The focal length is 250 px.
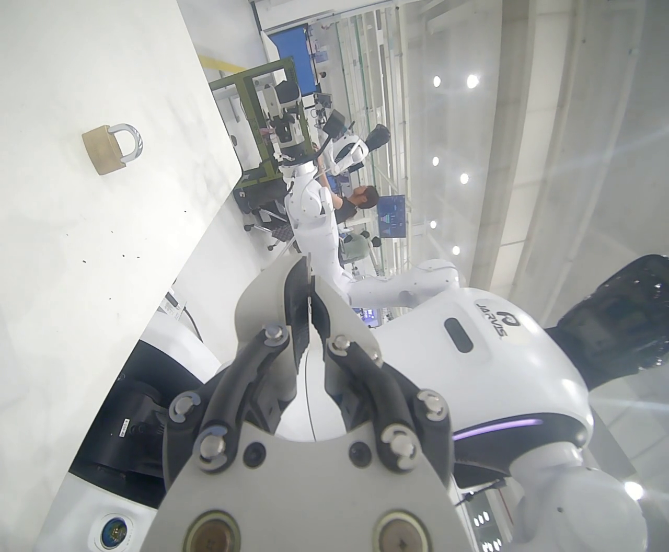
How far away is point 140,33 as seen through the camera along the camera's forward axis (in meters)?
0.364

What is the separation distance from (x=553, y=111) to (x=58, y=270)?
4.413 metres

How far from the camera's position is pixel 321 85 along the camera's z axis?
4.759m

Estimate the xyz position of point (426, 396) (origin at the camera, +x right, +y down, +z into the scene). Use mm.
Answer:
(35, 37, 77)

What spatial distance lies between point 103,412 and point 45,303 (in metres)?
0.534

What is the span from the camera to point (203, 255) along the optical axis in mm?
1565

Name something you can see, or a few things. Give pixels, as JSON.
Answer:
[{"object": "key", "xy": [308, 262]}]

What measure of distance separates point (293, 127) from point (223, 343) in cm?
143.4

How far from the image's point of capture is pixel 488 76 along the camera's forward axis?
3249 mm

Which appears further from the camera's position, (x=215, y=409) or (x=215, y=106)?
(x=215, y=106)

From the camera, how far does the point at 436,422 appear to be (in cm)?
6.9

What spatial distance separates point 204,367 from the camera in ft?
2.501

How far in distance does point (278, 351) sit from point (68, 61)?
1.307 feet

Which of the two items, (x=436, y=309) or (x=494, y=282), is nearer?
(x=436, y=309)

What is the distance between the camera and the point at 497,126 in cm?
337.8

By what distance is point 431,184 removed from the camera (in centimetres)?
496.7

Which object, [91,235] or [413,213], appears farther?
[413,213]

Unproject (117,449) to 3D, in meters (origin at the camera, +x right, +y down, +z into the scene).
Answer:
(-0.453, 0.390, 0.532)
